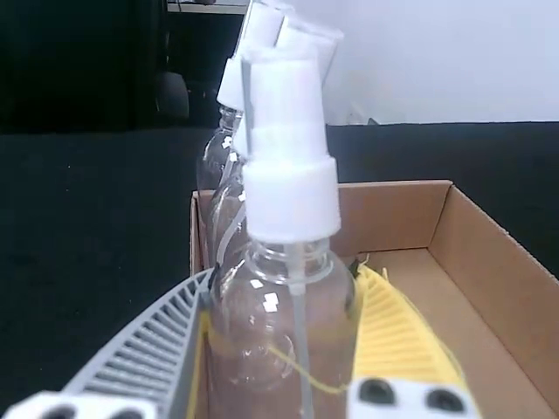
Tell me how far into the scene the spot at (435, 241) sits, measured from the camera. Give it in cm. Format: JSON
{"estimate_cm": 27.1}
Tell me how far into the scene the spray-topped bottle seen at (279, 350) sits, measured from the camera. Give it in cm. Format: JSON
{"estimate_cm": 10.6}
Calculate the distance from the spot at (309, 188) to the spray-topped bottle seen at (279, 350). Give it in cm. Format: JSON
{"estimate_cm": 4.4}
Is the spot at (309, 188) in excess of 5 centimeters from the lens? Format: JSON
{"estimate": true}
